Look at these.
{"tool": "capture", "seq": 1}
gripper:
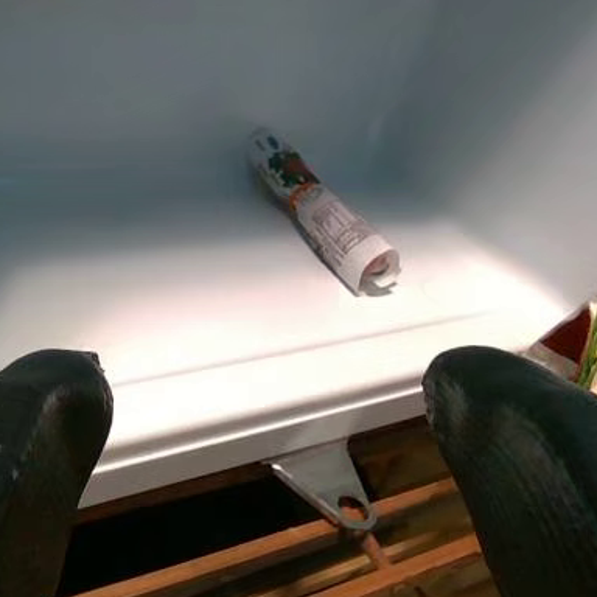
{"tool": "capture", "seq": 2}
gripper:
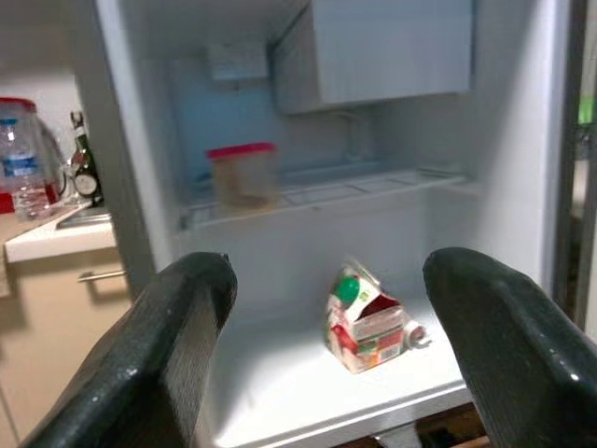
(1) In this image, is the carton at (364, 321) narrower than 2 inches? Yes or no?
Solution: No.
